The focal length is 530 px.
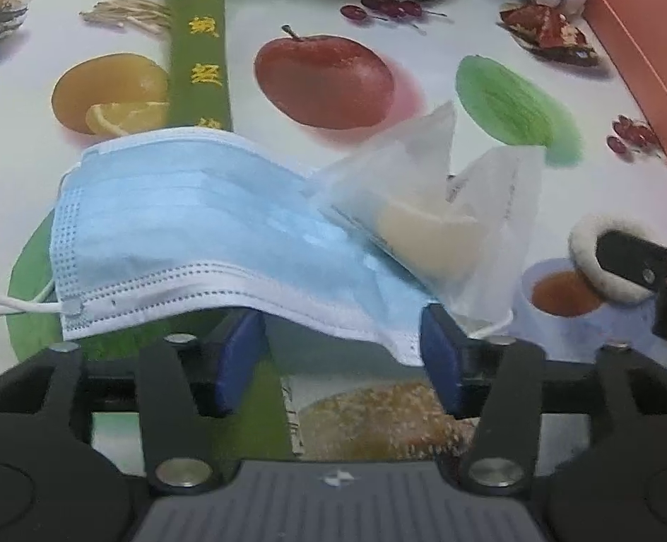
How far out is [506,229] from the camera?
0.222m

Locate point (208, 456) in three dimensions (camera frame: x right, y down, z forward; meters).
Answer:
(-0.017, 0.026, 0.068)

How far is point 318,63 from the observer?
0.997 ft

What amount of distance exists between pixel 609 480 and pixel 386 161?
0.182 meters

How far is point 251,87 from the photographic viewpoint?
28.1 cm

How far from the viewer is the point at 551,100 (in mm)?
342

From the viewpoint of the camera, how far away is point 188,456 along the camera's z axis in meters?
0.068

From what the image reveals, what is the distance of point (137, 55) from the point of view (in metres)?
0.272

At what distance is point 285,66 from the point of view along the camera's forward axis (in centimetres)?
29.7

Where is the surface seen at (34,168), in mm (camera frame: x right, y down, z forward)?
(-144, -44, 221)

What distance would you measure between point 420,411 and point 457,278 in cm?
5.9

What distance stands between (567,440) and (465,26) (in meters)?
0.310

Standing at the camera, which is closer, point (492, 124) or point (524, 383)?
point (524, 383)

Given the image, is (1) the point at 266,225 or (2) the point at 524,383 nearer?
(2) the point at 524,383

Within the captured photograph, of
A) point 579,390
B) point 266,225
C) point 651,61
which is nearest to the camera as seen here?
point 579,390

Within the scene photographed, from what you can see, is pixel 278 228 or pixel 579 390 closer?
pixel 579 390

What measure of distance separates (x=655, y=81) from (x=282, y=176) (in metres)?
0.328

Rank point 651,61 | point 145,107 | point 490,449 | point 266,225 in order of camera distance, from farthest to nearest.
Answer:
point 651,61 > point 145,107 > point 266,225 > point 490,449

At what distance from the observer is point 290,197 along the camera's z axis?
219mm

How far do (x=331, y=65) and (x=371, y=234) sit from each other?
5.40 inches

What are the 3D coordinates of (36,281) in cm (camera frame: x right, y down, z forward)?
(-12.3, 0.8, 19.5)

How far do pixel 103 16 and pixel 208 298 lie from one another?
0.745 feet

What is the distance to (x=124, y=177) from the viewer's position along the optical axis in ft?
0.645
